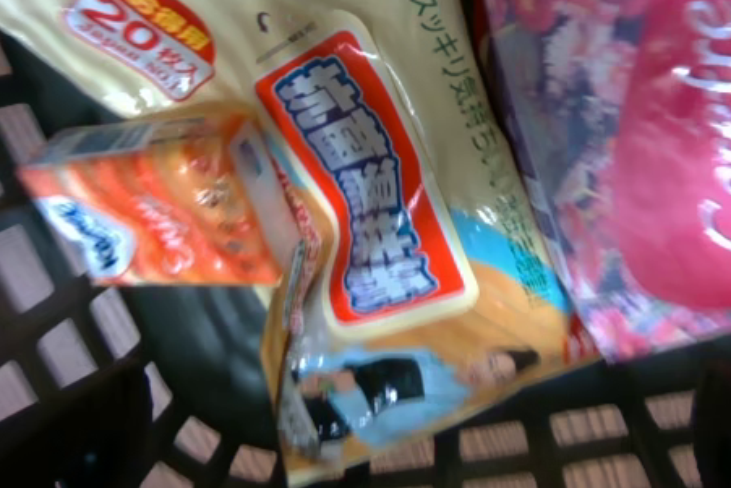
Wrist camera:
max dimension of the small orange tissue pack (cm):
8.0
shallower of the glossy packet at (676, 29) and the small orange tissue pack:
glossy packet
